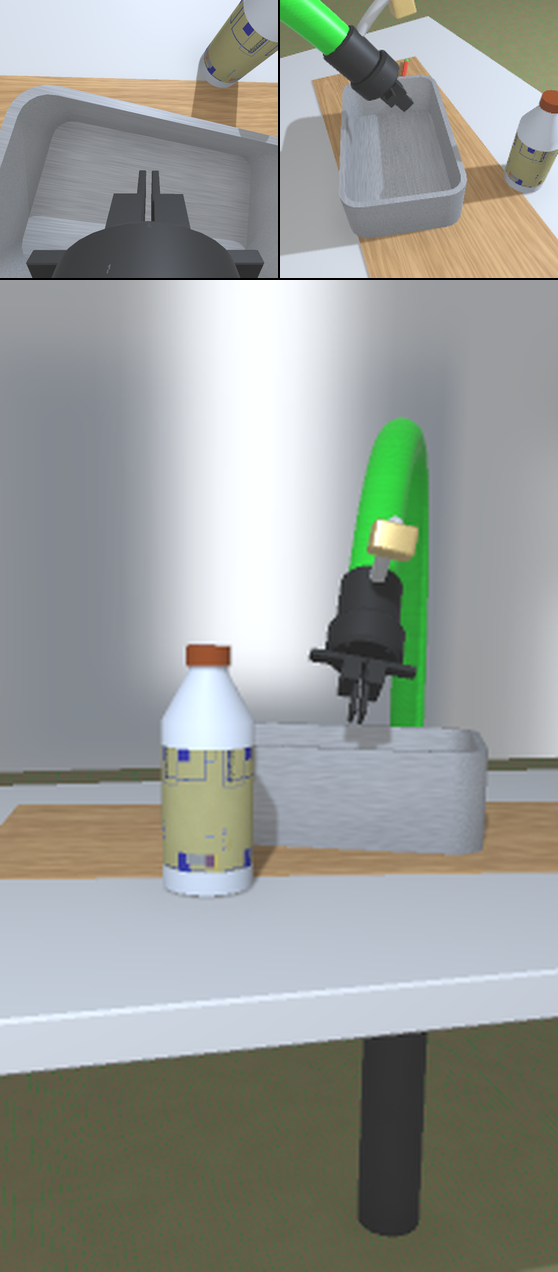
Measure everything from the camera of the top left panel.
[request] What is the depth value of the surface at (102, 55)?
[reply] approximately 0.247m
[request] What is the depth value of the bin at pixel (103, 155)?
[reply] approximately 0.221m
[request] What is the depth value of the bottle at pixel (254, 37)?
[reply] approximately 0.167m
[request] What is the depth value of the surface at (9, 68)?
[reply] approximately 0.231m
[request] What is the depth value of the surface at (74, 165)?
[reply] approximately 0.215m
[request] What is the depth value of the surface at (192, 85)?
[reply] approximately 0.252m
